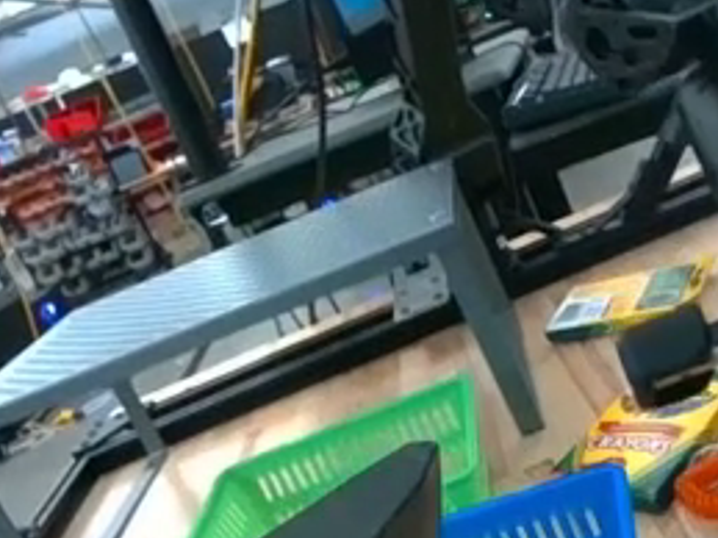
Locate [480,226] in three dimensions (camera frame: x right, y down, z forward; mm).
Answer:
(102, -35, 733)

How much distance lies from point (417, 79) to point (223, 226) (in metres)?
0.64

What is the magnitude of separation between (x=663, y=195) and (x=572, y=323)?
184mm

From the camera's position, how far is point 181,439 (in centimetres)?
78.7

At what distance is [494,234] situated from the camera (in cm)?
74.0

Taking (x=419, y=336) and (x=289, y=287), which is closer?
(x=289, y=287)

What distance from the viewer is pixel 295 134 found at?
130.1 centimetres

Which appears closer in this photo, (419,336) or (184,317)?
(184,317)

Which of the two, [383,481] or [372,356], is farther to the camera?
[372,356]

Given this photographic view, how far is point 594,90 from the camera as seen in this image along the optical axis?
3.469ft

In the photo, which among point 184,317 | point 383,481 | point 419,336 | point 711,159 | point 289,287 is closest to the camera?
point 383,481

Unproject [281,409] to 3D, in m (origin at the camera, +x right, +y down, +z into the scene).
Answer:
(-0.059, 0.115, 0.752)

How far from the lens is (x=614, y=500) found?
1.071 ft

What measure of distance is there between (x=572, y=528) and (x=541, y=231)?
47.0 cm

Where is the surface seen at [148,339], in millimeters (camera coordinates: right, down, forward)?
(-113, 40, 528)

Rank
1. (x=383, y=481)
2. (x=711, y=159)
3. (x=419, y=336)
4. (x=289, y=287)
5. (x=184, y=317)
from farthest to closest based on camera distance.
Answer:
(x=419, y=336), (x=184, y=317), (x=289, y=287), (x=711, y=159), (x=383, y=481)

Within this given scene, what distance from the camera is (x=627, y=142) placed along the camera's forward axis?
42.00 inches

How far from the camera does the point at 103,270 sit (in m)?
4.64

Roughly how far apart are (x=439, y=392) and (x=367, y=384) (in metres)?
0.23

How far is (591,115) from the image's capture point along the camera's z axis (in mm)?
1061

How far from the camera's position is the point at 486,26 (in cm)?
140.4

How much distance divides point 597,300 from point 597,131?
1.588 feet

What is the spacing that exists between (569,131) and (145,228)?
3.73 meters
